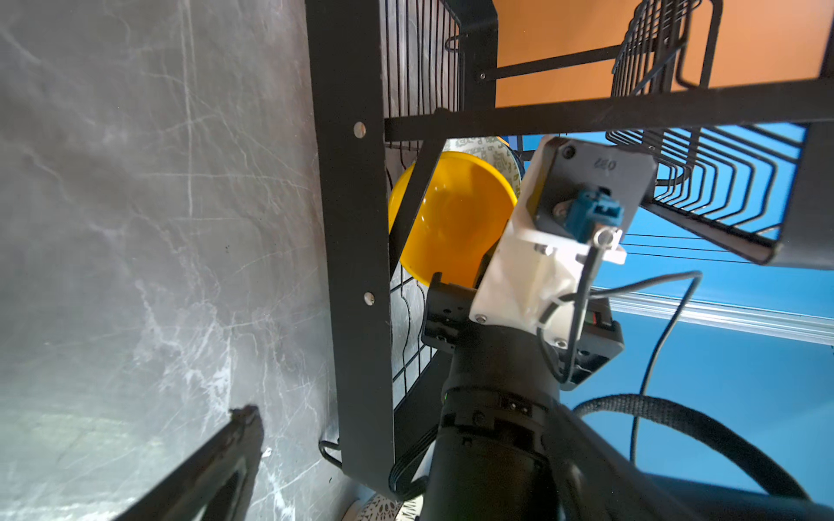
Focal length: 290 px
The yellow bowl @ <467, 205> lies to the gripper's right.
